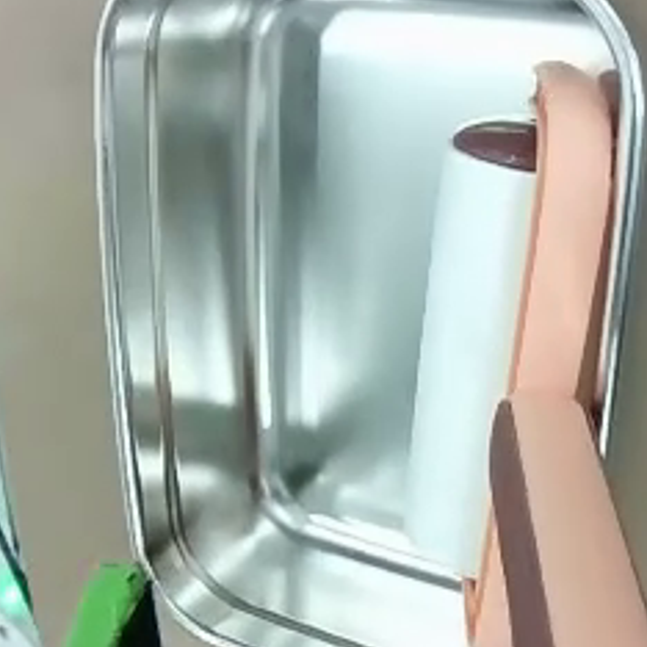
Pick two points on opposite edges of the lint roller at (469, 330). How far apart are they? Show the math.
Physical size ≈ 10.3 cm
Edge pixels: (442, 562), (494, 120)
Size in pixels = √((494 − 442)² + (562 − 120)²) = 445 px
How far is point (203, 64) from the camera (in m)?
0.244
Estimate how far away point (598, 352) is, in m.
0.195
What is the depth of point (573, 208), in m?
0.185
